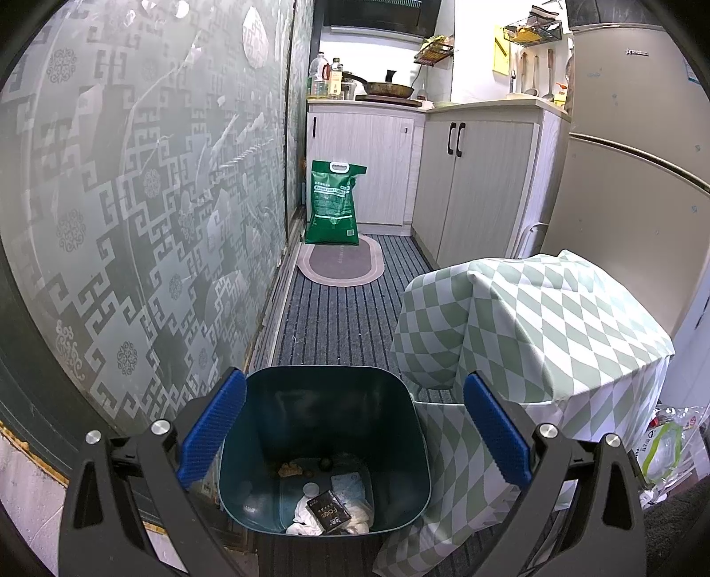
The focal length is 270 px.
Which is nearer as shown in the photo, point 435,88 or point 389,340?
point 389,340

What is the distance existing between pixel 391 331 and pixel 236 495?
677mm

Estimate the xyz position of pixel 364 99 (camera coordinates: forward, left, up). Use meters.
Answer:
(1.097, -0.062, 0.960)

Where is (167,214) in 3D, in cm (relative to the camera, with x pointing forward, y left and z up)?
(22.9, 19.3, 8.4)

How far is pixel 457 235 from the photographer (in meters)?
0.908

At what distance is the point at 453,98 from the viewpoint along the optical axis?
1071 mm

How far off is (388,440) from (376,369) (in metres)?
0.130

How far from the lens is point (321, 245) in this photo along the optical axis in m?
1.310

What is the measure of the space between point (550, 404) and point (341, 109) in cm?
138.0

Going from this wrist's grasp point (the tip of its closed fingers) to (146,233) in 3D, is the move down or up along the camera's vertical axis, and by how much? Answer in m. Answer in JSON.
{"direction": "up", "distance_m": 0.091}

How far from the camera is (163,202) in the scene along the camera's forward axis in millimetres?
216

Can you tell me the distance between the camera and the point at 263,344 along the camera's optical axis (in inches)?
24.71

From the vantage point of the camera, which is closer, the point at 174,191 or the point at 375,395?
the point at 174,191

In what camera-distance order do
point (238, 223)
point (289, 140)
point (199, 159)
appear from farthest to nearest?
point (289, 140) > point (238, 223) > point (199, 159)

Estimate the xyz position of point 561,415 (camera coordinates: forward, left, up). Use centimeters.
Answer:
(12.5, -13.6, -7.9)

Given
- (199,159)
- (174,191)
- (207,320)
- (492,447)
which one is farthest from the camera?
(207,320)

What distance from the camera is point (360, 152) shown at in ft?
4.044

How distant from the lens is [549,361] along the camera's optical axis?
150 millimetres

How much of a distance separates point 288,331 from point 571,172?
34.54 inches

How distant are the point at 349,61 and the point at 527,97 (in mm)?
1413

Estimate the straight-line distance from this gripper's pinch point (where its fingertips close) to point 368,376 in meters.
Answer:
0.245

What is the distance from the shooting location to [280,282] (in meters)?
0.841

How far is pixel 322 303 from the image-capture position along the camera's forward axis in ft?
3.082

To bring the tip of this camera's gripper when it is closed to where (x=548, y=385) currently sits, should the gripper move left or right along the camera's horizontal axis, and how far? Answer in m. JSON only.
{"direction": "right", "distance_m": 0.128}

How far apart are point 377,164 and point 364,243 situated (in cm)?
41.9

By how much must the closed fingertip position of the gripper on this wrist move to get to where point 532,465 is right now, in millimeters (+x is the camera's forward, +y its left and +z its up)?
(-76, -53, -15)
